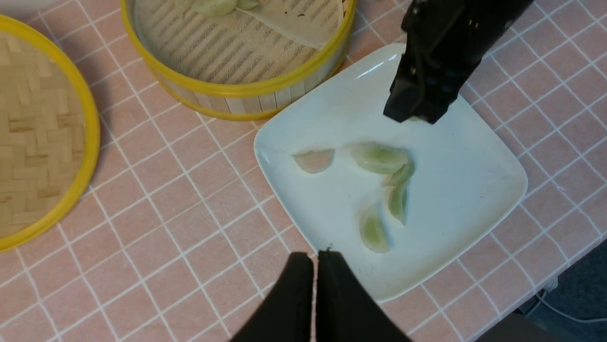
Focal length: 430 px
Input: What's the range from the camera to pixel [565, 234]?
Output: That's 46.3 centimetres.
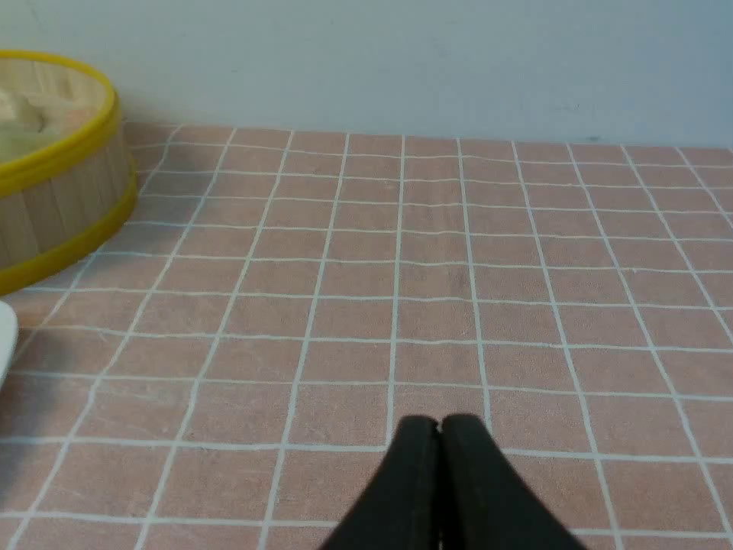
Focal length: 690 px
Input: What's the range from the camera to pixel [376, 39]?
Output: That's 56.8 centimetres.
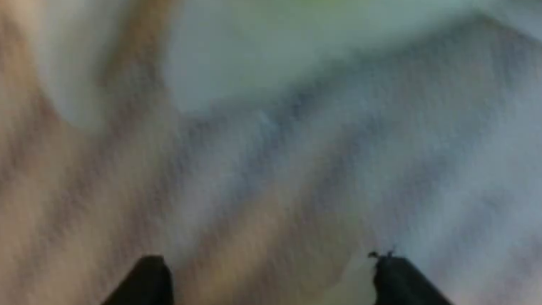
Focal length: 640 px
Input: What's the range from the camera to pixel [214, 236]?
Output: That's 12.5 centimetres.
